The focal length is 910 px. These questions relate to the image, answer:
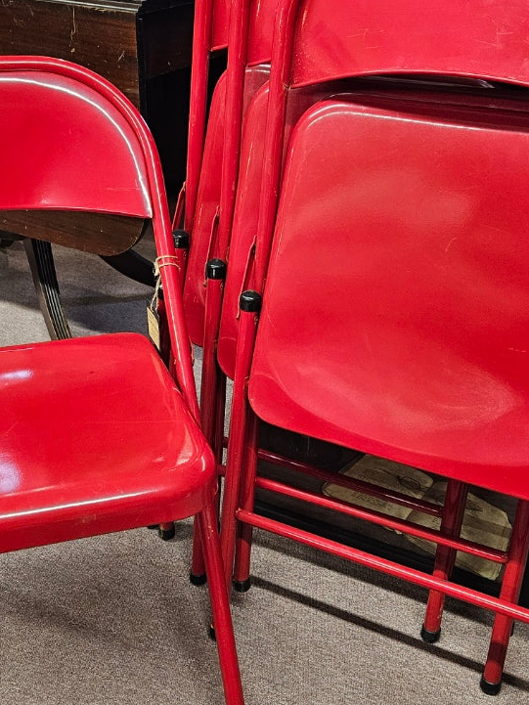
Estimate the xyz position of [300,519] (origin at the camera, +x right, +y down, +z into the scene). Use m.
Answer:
(0.06, 0.27, 1.47)

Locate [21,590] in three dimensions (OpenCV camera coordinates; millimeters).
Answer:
(-373, 364, 1383)

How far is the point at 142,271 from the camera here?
2211 mm

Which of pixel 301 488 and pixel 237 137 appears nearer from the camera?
pixel 237 137

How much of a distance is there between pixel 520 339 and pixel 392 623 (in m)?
0.57

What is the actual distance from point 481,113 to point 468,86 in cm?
17

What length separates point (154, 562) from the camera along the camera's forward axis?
1.45 meters

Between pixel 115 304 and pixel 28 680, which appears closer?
pixel 28 680

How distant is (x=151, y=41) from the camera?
5.05ft

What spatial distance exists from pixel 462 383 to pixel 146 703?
23.5 inches

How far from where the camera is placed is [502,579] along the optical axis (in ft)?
4.14

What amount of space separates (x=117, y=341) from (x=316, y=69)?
0.43 m

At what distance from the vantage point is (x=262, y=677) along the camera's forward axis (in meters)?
1.24

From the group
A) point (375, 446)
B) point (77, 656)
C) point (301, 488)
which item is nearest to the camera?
point (375, 446)

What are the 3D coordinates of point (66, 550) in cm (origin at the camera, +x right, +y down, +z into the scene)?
(-32, 32, 147)

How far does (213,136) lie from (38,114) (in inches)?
9.4

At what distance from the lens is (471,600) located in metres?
1.09

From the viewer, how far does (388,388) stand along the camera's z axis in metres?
1.04

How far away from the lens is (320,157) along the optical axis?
1.01 m

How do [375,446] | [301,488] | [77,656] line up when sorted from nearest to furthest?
[375,446] < [77,656] < [301,488]

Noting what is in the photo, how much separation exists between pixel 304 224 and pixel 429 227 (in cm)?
14

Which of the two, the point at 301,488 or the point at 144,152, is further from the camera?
the point at 301,488

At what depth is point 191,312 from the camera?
1.32 metres
